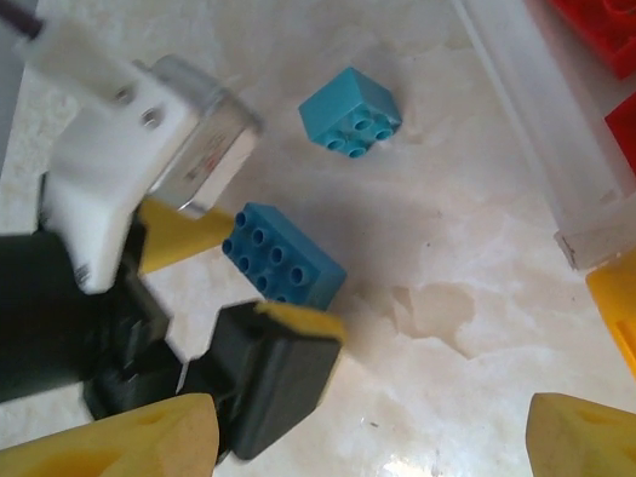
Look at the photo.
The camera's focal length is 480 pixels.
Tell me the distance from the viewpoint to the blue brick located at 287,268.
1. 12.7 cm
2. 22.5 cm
2
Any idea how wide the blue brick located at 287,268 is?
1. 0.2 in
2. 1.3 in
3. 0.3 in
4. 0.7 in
2
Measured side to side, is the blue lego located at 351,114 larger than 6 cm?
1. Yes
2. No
2
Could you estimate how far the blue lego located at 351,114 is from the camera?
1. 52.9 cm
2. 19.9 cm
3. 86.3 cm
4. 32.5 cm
2
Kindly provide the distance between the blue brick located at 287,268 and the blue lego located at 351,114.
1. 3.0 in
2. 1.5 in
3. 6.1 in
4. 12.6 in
1
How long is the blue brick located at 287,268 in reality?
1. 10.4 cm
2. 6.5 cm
2
